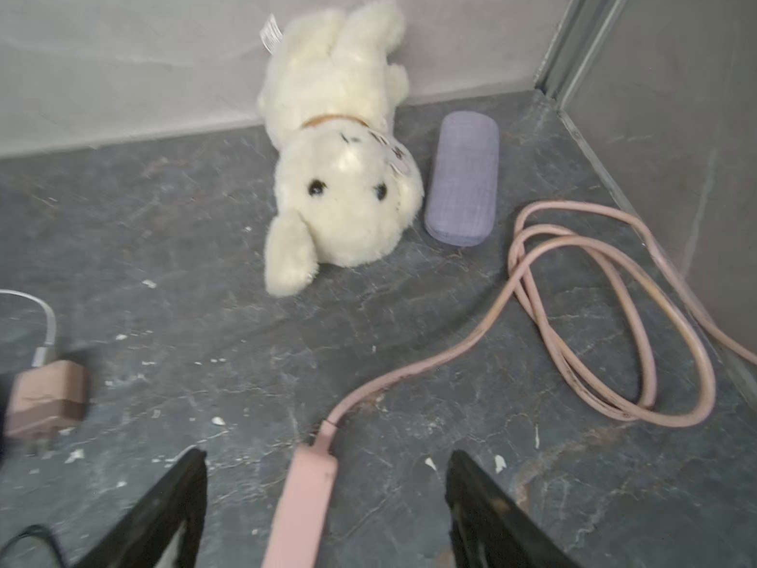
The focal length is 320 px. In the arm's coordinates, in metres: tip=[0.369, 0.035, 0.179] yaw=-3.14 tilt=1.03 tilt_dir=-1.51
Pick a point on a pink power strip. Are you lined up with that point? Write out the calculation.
Pink power strip: at (305, 501)
Spot straight below the gripper: (353, 486)
Error right in the image ~ -0.027 m
Error up in the image ~ -0.009 m
Image right, in the arm's axes = (cos(yaw), sin(yaw)) = (cos(-3.14), sin(-3.14)) = (-1.000, -0.002)
Image up, in the arm's axes = (-sin(yaw), cos(yaw)) = (0.002, -1.000)
Move = error right * image right + error up * image up = -0.027 * (-1.000, -0.002) + (-0.009) * (0.002, -1.000) = (0.027, 0.009) m
Target = tip + move = (0.369, 0.035) + (0.027, 0.009) = (0.396, 0.044) m
Length of the move = sqrt(0.027**2 + 0.009**2) = 0.028 m
Lined up (within 0.02 m)? 0.028 >= 0.02, so no
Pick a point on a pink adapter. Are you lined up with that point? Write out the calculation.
Pink adapter: at (47, 405)
Spot straight below the gripper: (353, 486)
Error right in the image ~ -0.230 m
Error up in the image ~ 0.046 m
Image right, in the arm's axes = (cos(yaw), sin(yaw)) = (cos(-3.14), sin(-3.14)) = (-1.000, -0.002)
Image up, in the arm's axes = (-sin(yaw), cos(yaw)) = (0.002, -1.000)
Move = error right * image right + error up * image up = -0.230 * (-1.000, -0.002) + 0.046 * (0.002, -1.000) = (0.230, -0.046) m
Target = tip + move = (0.369, 0.035) + (0.230, -0.046) = (0.599, -0.011) m
Length of the move = sqrt(0.230**2 + (-0.046)**2) = 0.235 m
Lined up (within 0.02 m)? 0.235 >= 0.02, so no
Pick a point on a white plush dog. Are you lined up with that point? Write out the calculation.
White plush dog: at (336, 164)
Spot straight below the gripper: (353, 486)
Error right in the image ~ -0.005 m
Error up in the image ~ 0.196 m
Image right, in the arm's axes = (cos(yaw), sin(yaw)) = (cos(-3.14), sin(-3.14)) = (-1.000, -0.002)
Image up, in the arm's axes = (-sin(yaw), cos(yaw)) = (0.002, -1.000)
Move = error right * image right + error up * image up = -0.005 * (-1.000, -0.002) + 0.196 * (0.002, -1.000) = (0.005, -0.196) m
Target = tip + move = (0.369, 0.035) + (0.005, -0.196) = (0.374, -0.161) m
Length of the move = sqrt(0.005**2 + (-0.196)**2) = 0.196 m
Lined up (within 0.02 m)? 0.196 >= 0.02, so no
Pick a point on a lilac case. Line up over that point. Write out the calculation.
Lilac case: at (463, 180)
Spot straight below the gripper: (353, 486)
Error right in the image ~ 0.112 m
Error up in the image ~ 0.232 m
Image right, in the arm's axes = (cos(yaw), sin(yaw)) = (cos(-3.14), sin(-3.14)) = (-1.000, -0.002)
Image up, in the arm's axes = (-sin(yaw), cos(yaw)) = (0.002, -1.000)
Move = error right * image right + error up * image up = 0.112 * (-1.000, -0.002) + 0.232 * (0.002, -1.000) = (-0.112, -0.232) m
Target = tip + move = (0.369, 0.035) + (-0.112, -0.232) = (0.257, -0.197) m
Length of the move = sqrt((-0.112)**2 + (-0.232)**2) = 0.258 m
Lined up before moving (within 0.02 m)? 0.258 >= 0.02, so no
